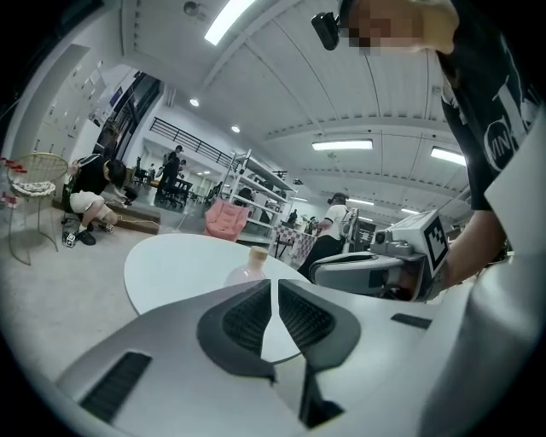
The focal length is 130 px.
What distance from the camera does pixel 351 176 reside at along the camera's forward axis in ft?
10.900

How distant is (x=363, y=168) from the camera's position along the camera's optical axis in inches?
114.58

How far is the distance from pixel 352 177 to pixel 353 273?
4073 millimetres

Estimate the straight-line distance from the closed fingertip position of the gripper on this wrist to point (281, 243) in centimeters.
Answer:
248.2

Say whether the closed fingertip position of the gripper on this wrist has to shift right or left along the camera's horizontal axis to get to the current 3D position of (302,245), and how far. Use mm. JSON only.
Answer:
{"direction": "right", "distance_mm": 435}

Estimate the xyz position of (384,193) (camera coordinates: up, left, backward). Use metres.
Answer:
(0.822, -3.675, -3.483)

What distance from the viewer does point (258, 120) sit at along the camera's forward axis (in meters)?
2.569

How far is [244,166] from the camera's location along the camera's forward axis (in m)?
2.307

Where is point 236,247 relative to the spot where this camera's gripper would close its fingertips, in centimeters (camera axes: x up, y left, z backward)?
(-7.6, 17.2, -44.3)

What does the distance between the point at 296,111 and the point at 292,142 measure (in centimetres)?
100.2

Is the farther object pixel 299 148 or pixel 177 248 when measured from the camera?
pixel 299 148

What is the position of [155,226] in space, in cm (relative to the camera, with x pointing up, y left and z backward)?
(-13.2, 180.7, -156.7)

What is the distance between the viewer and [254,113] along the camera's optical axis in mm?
2339

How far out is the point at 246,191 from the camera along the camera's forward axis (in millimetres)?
3456

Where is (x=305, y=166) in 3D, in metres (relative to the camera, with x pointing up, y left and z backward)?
(1.730, -1.064, -4.045)

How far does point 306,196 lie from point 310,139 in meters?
2.655

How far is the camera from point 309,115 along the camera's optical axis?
6.252 feet

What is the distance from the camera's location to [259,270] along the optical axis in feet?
0.670

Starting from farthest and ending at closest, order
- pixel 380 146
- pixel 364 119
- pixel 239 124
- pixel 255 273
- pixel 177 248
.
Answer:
pixel 239 124 → pixel 380 146 → pixel 364 119 → pixel 177 248 → pixel 255 273

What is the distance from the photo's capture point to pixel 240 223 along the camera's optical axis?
6.398 feet

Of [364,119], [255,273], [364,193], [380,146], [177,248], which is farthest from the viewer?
[364,193]

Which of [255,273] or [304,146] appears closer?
[255,273]

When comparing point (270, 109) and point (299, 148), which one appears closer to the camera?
point (270, 109)

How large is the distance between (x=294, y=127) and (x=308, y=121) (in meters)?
0.381

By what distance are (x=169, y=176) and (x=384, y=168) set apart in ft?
16.724

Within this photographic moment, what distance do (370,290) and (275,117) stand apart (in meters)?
3.126

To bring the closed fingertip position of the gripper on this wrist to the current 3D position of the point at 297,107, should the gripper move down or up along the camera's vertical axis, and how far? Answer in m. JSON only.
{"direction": "up", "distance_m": 2.058}
